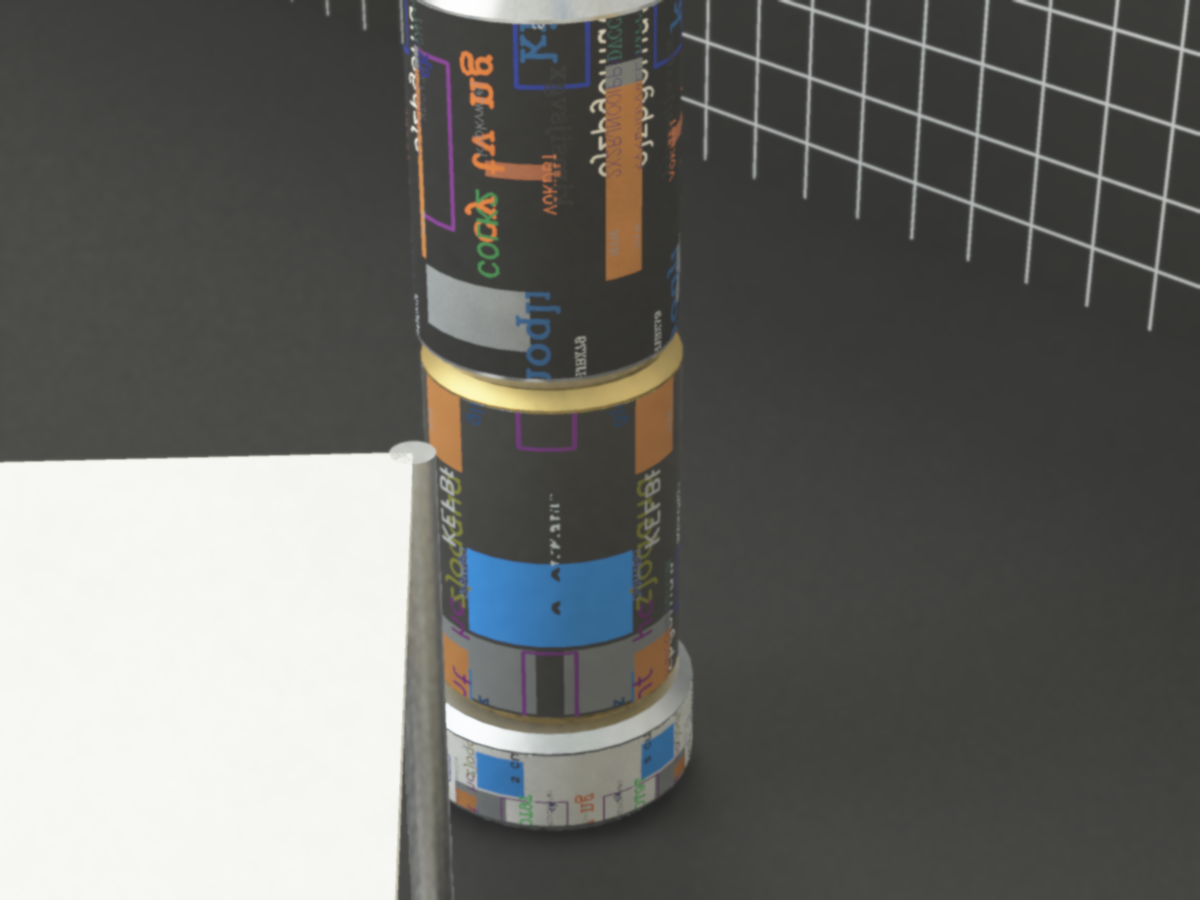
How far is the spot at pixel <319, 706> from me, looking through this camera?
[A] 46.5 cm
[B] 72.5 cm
A
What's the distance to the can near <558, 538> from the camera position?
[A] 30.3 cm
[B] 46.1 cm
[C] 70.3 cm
C
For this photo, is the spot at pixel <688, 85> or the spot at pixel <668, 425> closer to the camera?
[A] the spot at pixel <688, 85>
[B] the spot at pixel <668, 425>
B
